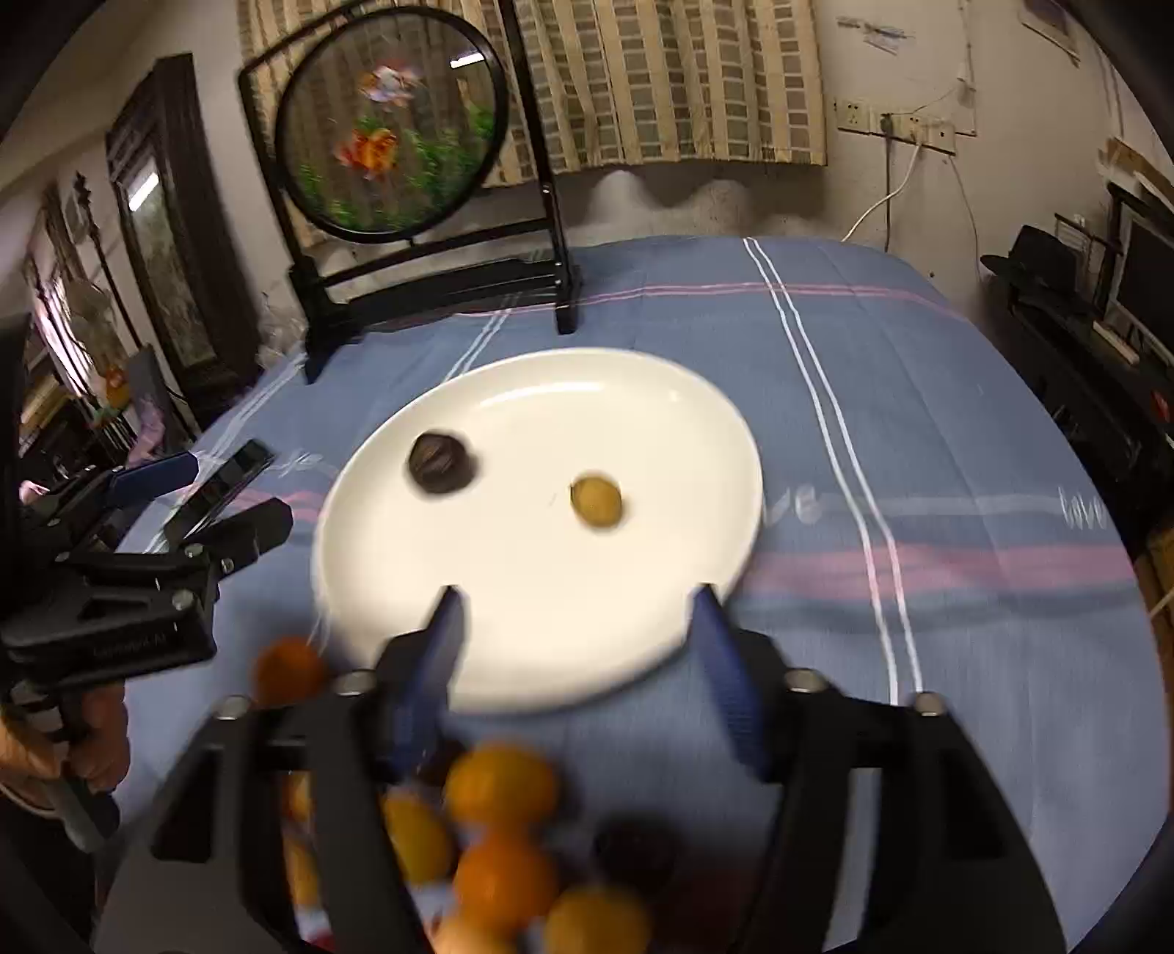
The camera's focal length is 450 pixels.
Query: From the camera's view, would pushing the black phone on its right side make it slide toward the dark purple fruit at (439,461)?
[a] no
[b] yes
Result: a
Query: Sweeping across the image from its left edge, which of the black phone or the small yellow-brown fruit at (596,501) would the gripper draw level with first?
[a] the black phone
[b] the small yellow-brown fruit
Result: a
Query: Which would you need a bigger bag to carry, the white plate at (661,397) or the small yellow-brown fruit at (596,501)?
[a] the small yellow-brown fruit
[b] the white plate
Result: b
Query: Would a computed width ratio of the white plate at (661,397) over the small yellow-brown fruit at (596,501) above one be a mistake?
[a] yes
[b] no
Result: b
